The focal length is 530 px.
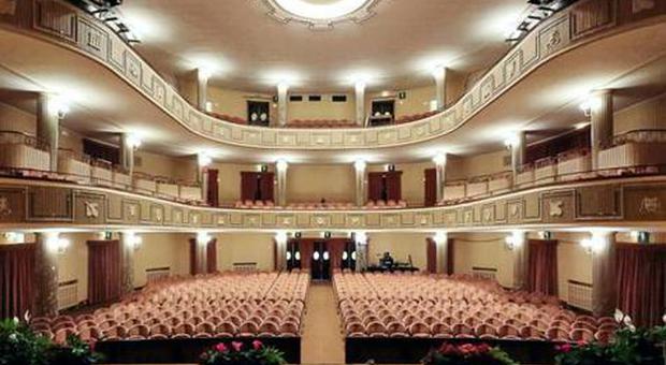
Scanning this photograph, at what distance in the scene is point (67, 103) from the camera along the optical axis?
14.0 meters

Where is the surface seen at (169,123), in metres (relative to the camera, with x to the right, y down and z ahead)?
(-5.37, -1.92, 17.27)

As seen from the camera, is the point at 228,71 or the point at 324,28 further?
the point at 228,71

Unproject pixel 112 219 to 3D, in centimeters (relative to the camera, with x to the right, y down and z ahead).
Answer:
(-502, 84, 1198)

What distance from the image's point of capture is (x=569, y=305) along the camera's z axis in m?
16.9

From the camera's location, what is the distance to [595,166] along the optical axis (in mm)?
12031

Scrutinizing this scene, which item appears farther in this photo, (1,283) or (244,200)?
(244,200)

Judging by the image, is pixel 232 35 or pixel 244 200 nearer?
pixel 232 35

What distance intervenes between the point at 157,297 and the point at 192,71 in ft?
37.4

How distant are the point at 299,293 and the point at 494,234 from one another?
1059 cm

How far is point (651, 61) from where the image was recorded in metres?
10.3

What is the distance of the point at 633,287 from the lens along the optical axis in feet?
41.0

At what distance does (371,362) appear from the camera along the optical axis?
616 centimetres

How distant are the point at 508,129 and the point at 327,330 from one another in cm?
938

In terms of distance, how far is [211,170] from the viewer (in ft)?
83.4

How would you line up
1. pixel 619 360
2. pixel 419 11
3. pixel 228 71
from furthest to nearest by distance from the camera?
pixel 228 71 → pixel 419 11 → pixel 619 360

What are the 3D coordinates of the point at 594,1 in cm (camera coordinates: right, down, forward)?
(464, -321, 934)

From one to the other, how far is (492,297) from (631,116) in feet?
20.2

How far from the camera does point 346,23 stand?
1731cm

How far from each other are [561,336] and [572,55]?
5.28 meters

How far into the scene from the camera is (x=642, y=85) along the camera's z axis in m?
12.0

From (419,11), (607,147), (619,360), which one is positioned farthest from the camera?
(419,11)

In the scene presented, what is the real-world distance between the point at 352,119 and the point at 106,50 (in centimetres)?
1602
